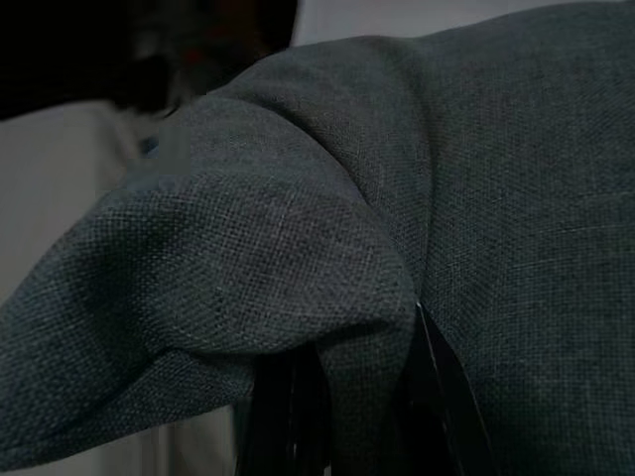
Input: What is the distance between the camera and the spot at pixel 403,90 (m)?
Output: 0.116 m
Input: Give me the depth of the spot at pixel 599,129. Answer in m.
Output: 0.100 m
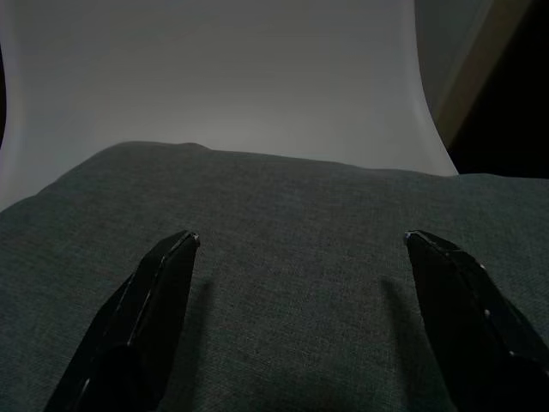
Input: What is the distance between the camera and the spot at pixel 100,283 (m)?
Output: 0.160 m
Input: Give me the depth of the spot at pixel 431,166. Answer in m.
Output: 0.360 m
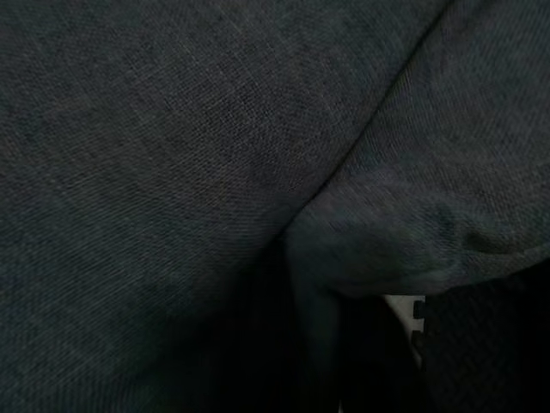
Input: What is the distance between the camera and the spot at pixel 441,100 (m)?
Output: 0.069 m
Input: Give me the depth of the spot at pixel 241,164. Answer in m.
Output: 0.066 m
